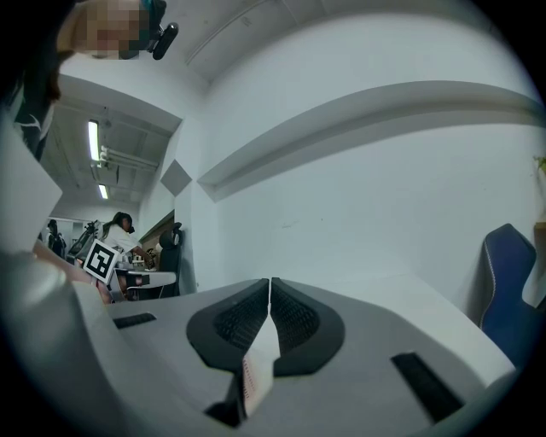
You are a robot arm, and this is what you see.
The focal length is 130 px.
distance from camera to point 222,246? In millimeters, please. Digits only.
Answer:
897
Which of point 178,270 and point 371,228 is the camera farther from?
Answer:
point 178,270
how far away is point 363,179 from the camera in this shot
In millimeters, please. Digits only.
Answer:
471
